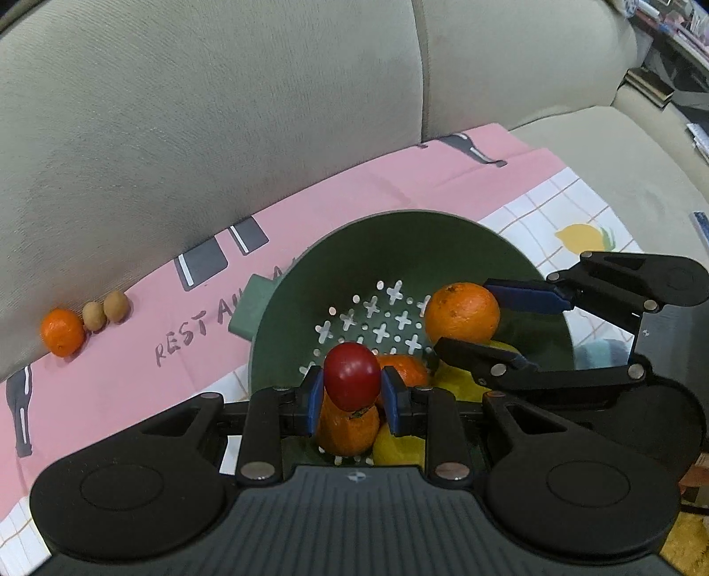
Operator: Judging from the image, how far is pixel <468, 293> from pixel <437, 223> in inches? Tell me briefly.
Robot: A string stretched from pixel <468, 293> to pixel <437, 223> would measure 1.9 in.
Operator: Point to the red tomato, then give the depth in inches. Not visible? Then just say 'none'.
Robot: <352, 374>, 5.5 in
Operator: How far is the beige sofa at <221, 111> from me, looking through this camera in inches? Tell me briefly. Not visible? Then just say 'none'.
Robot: From the lens, the beige sofa at <221, 111> is about 8.5 in away.
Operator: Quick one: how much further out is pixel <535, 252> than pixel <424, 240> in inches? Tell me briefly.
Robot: The distance from the camera to pixel <535, 252> exceeds that to pixel <424, 240> by 2.3 in.
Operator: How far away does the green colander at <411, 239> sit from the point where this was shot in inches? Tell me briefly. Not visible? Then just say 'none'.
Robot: The green colander at <411, 239> lies at roughly 8.2 in from the camera.
